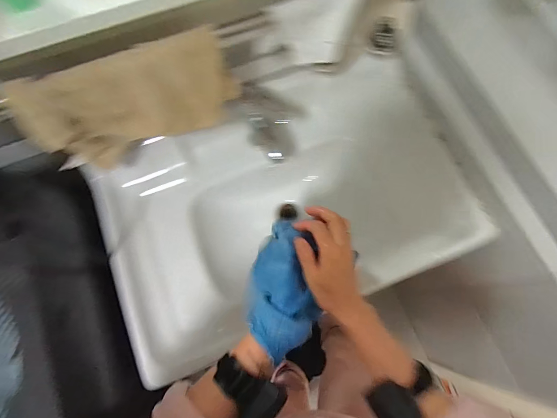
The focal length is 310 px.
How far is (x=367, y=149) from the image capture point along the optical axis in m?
0.67

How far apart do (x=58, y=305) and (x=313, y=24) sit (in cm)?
65.9

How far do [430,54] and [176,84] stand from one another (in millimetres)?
473

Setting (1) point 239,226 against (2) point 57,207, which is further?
(1) point 239,226

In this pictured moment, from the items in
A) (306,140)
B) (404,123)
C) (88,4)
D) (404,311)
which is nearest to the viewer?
(88,4)

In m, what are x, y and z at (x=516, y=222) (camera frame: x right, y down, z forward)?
(0.437, 0.025, 0.534)

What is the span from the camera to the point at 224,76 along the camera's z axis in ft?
1.62

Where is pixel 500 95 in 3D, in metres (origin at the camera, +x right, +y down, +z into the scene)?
(0.364, -0.185, 0.480)

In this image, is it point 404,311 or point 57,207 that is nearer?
point 57,207

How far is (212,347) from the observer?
0.59 m

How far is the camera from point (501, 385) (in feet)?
2.53

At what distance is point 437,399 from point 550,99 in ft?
1.40

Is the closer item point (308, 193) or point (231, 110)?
point (231, 110)

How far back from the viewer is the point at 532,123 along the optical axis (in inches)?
17.43

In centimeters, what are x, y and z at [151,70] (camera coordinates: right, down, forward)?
(-16.7, -18.5, 42.7)

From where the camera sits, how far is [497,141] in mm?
511

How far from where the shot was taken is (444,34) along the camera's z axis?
0.53 metres

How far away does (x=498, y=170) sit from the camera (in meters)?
0.53

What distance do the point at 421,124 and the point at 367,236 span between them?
26.2 centimetres

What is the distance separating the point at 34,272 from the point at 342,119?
2.129 feet

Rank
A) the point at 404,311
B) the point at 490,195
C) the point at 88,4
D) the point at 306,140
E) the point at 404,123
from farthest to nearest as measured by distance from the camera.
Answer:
the point at 404,311, the point at 306,140, the point at 404,123, the point at 490,195, the point at 88,4

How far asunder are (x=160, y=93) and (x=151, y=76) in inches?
1.29

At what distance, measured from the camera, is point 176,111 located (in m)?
0.51
